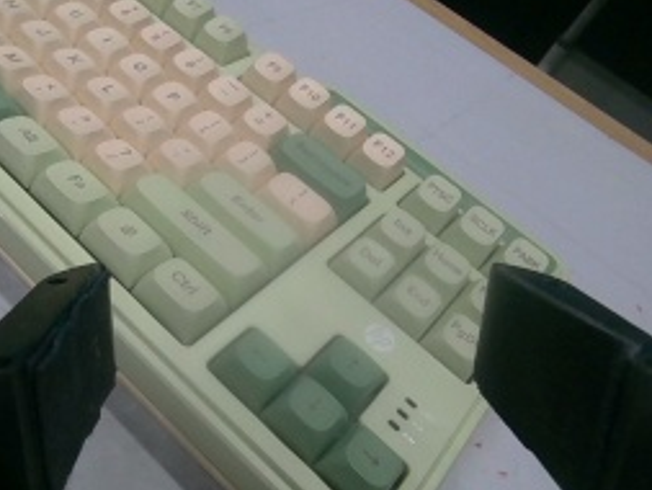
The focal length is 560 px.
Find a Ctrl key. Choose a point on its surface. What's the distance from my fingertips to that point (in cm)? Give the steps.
Where the fingertips would meet: at (295, 316), depth ≈ 11.2 cm
Ctrl key: at (173, 290), depth ≈ 15.5 cm
Ahead = object depth - fingertip depth = 15.5 - 11.2 = 4.3 cm
Right of the fingertips ≈ -3.0 cm
Down from the fingertips ≈ -0.5 cm
Total distance = √(ahead² + right² + down²) = √(4.3² + (-3.0)² + (-0.5)²) = 5.3 cm
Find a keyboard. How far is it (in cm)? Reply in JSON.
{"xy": [137, 145], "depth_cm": 18.9}
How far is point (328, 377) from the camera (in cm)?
15.4
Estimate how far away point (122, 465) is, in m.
0.150
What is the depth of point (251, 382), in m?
0.146
